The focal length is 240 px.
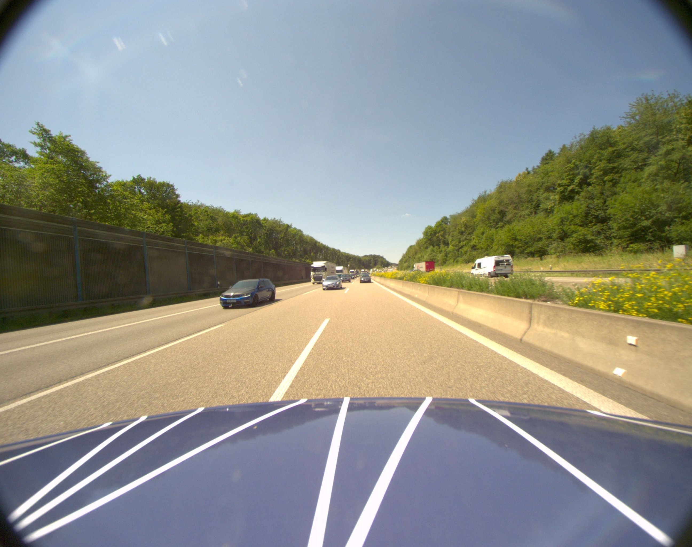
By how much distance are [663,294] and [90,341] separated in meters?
12.4

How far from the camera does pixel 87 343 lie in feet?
22.7

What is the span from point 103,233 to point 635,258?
141 ft

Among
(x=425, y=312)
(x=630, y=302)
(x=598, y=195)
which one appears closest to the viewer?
(x=630, y=302)

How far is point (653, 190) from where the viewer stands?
90.3 feet

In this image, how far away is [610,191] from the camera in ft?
104

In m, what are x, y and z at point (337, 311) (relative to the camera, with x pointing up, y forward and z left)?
(-1.56, 10.68, 0.45)

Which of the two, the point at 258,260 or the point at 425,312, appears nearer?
the point at 425,312

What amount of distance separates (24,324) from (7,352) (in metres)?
5.43

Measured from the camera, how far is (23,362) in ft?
17.7

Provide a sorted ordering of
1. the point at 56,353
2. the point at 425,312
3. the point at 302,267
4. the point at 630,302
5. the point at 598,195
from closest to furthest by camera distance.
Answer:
the point at 630,302, the point at 56,353, the point at 425,312, the point at 598,195, the point at 302,267

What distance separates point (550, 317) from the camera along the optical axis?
14.0 feet

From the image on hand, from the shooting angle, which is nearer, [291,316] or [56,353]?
[56,353]

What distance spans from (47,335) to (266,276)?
29119mm

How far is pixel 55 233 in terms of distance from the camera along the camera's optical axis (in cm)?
1171

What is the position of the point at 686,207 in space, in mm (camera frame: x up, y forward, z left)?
(6393, 22766, -31752)

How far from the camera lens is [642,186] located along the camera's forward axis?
82.4 feet

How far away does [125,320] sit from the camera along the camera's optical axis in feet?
35.6

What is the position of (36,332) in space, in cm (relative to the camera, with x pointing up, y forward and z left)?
(-204, 882, 1129)

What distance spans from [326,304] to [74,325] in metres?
10.6

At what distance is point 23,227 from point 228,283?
1635 centimetres

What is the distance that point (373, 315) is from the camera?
950 cm

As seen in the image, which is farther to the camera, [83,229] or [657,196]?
[657,196]
